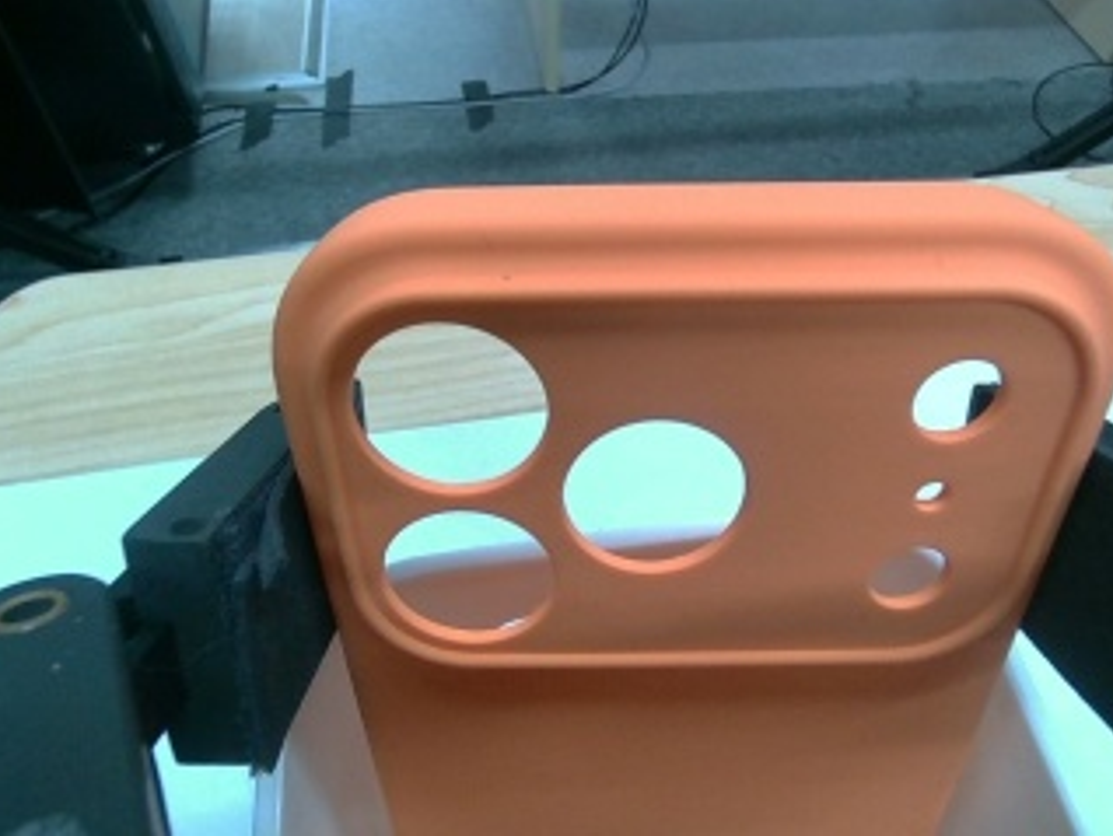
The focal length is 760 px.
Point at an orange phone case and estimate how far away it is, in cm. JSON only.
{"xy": [726, 694], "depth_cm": 7.9}
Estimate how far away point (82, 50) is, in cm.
107.1
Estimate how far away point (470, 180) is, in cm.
130.9
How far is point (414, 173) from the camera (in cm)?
130.7
